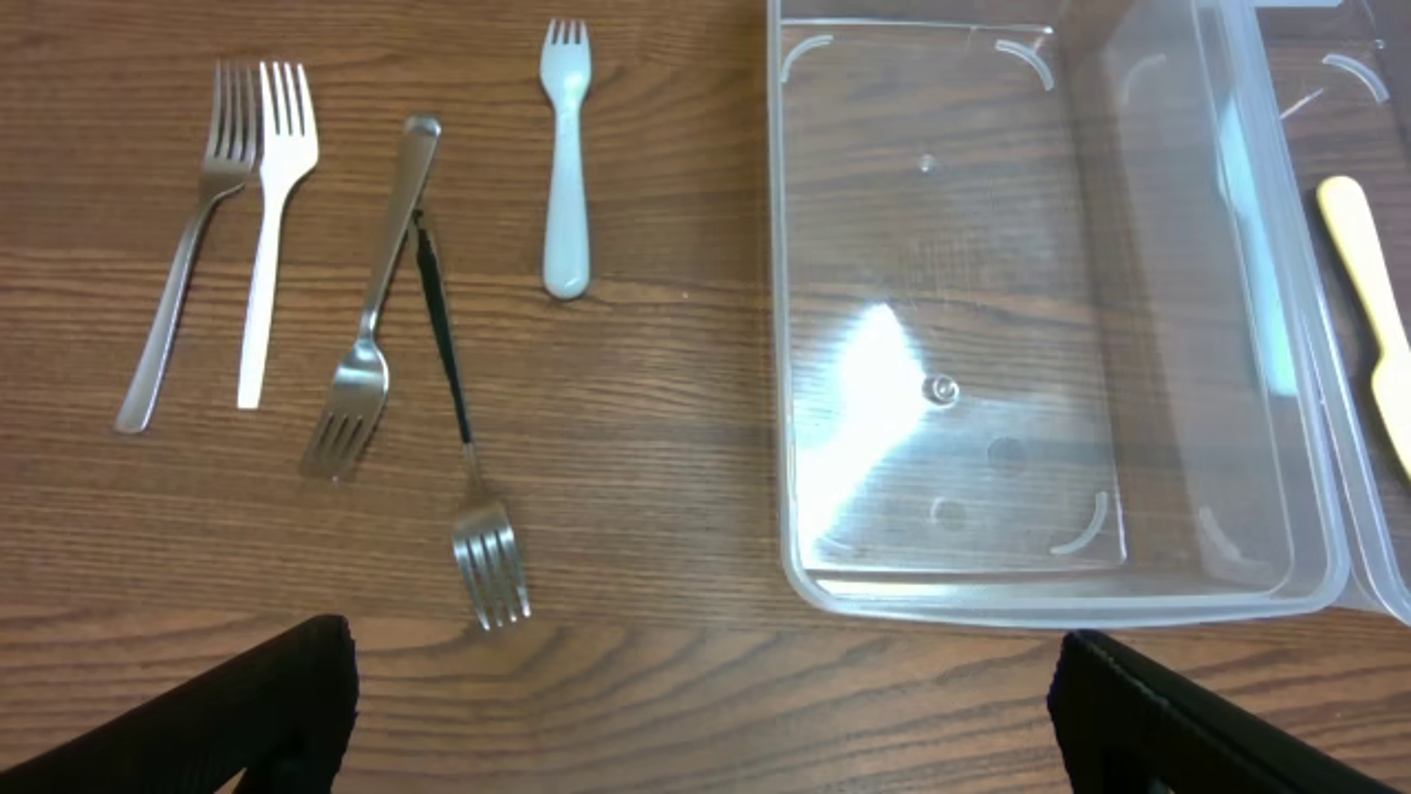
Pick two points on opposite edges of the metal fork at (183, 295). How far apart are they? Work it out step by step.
Actual span ≈ 18.8 cm
Endpoints: (146, 427), (248, 68)
Span in pixels = √((248 − 146)² + (427 − 68)²) = 373 px
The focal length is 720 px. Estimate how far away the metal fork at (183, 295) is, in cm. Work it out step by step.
Depth = focal length × actual span ÷ span in pixels = 720 × 18.8 ÷ 373 = 36.3 cm
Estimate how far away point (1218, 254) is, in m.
0.36
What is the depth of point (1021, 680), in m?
0.31
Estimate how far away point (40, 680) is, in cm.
29.3
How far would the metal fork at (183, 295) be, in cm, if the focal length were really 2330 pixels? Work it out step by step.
Depth = focal length × actual span ÷ span in pixels = 2330 × 18.8 ÷ 373 = 117.4 cm
